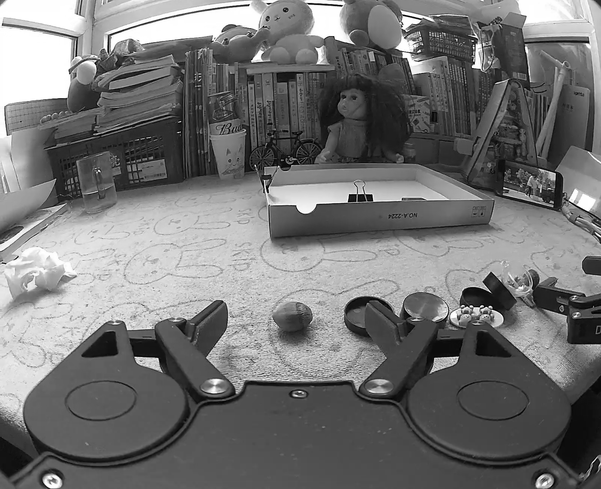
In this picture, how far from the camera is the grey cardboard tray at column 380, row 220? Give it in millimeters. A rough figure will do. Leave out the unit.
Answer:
299
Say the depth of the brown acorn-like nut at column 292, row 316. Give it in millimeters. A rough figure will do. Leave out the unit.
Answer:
163
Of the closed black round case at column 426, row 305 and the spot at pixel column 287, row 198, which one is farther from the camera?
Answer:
spot at pixel column 287, row 198
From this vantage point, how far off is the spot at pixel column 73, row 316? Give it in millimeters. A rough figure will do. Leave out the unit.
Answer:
169
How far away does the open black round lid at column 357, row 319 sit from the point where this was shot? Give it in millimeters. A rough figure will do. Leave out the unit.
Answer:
176
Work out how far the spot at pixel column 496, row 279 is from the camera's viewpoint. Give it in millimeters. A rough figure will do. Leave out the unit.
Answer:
168
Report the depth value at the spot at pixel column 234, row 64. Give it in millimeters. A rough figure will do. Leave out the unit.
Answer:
540
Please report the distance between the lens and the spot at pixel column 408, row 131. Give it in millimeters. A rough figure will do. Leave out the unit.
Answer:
531
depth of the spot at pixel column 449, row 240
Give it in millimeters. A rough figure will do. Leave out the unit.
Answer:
283
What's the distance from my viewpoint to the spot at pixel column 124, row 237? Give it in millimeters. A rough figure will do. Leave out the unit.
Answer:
307
